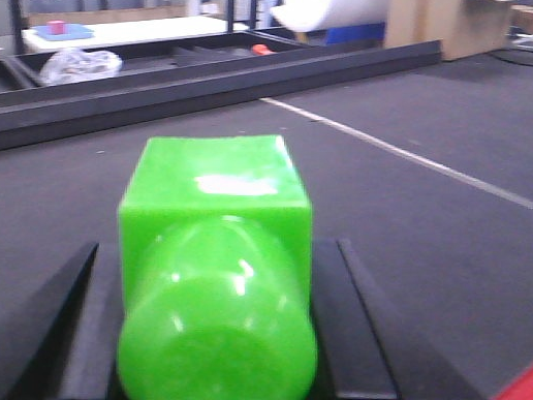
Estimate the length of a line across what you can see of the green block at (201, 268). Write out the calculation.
True size: about 3.5 cm
Edges: (123, 268), (310, 268)
Apparent size = 310 - 123 = 187 px
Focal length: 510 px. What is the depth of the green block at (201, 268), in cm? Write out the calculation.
Depth = focal length * true size / apparent size = 510 * 3.5 / 187 = 9.5 cm
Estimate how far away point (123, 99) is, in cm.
113.3
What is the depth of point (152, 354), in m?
0.080
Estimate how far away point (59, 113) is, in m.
1.084
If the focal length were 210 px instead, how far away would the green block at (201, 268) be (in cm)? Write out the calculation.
Depth = focal length * true size / apparent size = 210 * 3.5 / 187 = 3.9 cm
